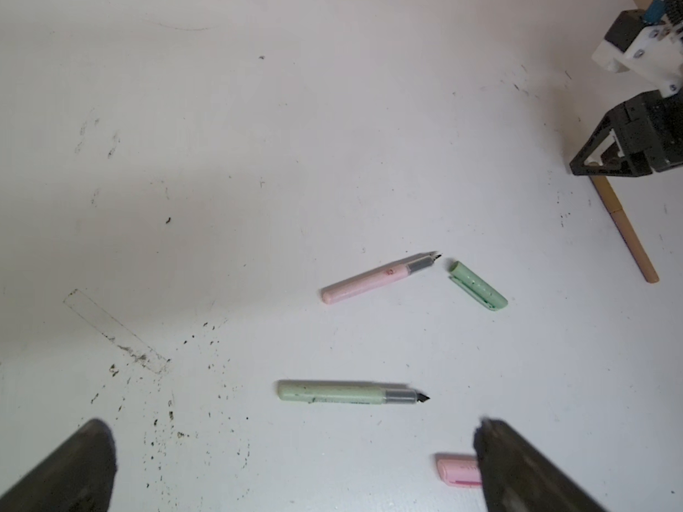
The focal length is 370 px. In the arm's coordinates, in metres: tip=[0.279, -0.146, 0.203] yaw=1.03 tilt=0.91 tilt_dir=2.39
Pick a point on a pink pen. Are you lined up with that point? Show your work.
Pink pen: at (363, 283)
Going straight down, the gripper lands at: (225, 419)
Offset right in the image: about 0.108 m
Offset up in the image: about 0.096 m
Image right, in the arm's axes = (cos(yaw), sin(yaw)) = (cos(1.03), sin(1.03)) = (0.515, 0.857)
Image up, in the arm's axes = (-sin(yaw), cos(yaw)) = (-0.857, 0.515)
Move = offset right * image right + offset up * image up = 0.108 * (0.515, 0.857) + 0.096 * (-0.857, 0.515) = (-0.027, 0.142) m
Goal = tip + move = (0.279, -0.146) + (-0.027, 0.142) = (0.252, -0.004) m
Length of the move = sqrt((-0.027)^2 + 0.142^2) = 0.145 m
Lined up (within 0.02 m)? 0.145 >= 0.02, so no
